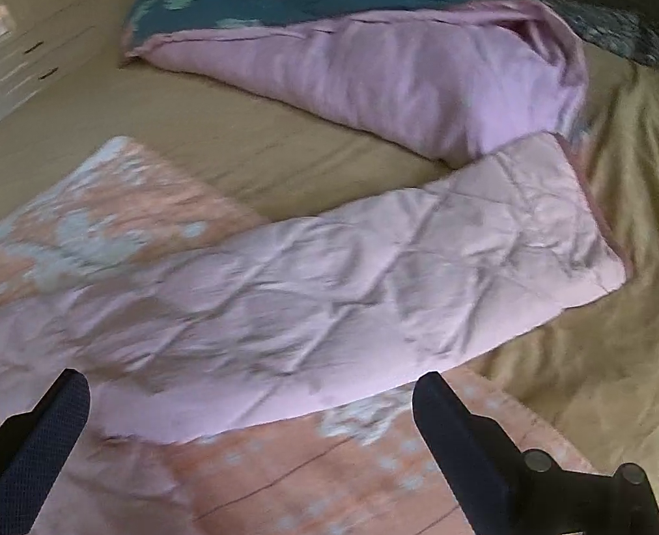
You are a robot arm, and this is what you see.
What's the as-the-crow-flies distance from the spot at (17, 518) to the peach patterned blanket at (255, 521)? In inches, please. 7.6in
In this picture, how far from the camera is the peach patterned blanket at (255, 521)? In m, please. 0.210m
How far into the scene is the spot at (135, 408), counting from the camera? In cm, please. 23.2cm
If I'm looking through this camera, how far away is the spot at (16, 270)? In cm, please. 42.8cm
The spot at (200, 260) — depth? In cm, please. 32.7cm
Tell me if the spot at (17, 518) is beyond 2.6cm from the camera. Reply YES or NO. YES
